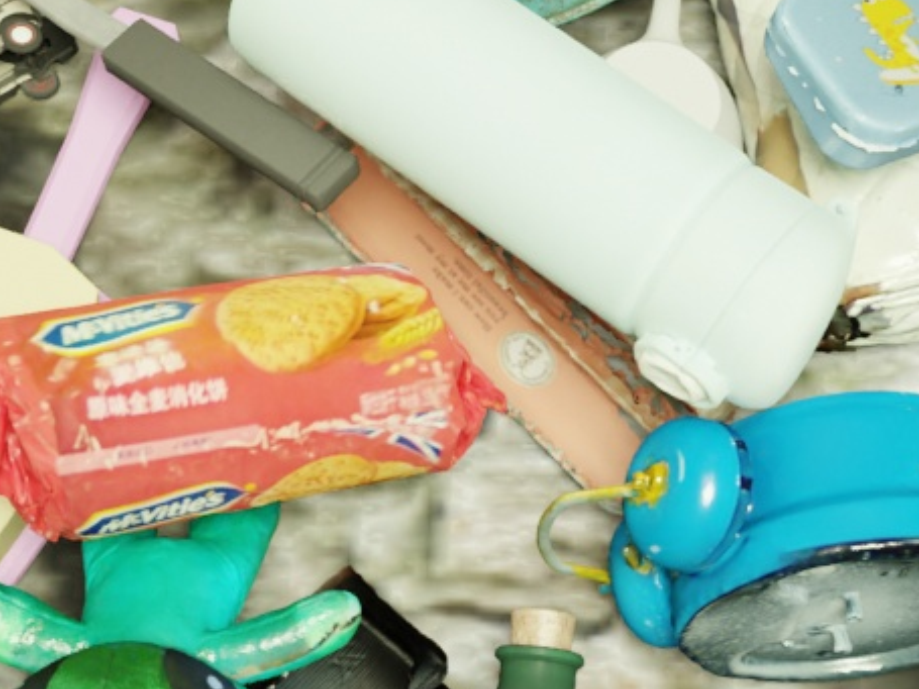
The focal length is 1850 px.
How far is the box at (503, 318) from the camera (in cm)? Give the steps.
Endpoints: (353, 149), (647, 434)
Physical span ≈ 14.4 cm
Span in pixels = √((647 - 353)² + (434 - 149)²) = 409 px
Distance = focal length × physical span / span in pixels = 1850 × 14.4 / 409 = 65.1 cm
